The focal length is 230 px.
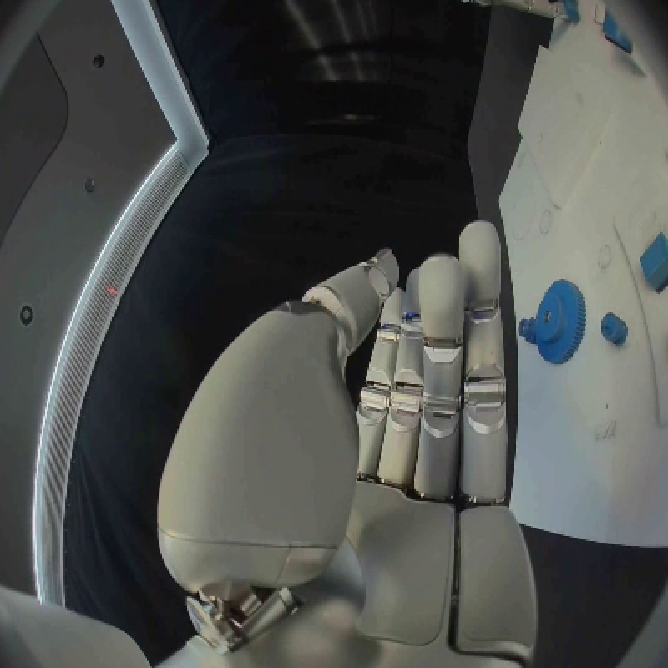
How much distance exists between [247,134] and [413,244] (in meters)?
1.441

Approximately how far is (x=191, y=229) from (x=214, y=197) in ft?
0.672

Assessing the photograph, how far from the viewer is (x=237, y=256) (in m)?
0.899

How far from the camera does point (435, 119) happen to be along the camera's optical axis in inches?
36.96

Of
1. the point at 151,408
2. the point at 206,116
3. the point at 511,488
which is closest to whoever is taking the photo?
the point at 511,488

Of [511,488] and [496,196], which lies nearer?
[511,488]

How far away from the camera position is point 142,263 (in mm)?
1062

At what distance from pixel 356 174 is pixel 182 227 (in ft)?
3.220

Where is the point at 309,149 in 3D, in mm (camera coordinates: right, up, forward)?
(-134, 828, 1118)

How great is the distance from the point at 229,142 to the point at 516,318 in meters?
1.944

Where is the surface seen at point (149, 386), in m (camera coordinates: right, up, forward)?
(-0.782, -0.169, 0.763)

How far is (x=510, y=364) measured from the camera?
0.234m

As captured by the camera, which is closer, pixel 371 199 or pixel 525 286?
pixel 525 286

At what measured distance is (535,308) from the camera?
0.628 feet

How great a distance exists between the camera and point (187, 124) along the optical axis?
132.5 centimetres

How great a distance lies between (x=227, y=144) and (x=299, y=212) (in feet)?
3.609

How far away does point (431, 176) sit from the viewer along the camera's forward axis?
35.22 inches

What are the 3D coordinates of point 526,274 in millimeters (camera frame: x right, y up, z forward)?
(232, 60, 213)

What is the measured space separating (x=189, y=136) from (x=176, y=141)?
12.5cm

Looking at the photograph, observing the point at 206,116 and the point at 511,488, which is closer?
the point at 511,488

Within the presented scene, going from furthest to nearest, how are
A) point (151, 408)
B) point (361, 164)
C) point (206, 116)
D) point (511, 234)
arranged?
point (206, 116), point (361, 164), point (151, 408), point (511, 234)

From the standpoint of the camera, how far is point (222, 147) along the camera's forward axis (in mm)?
1402

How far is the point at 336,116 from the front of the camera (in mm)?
1126
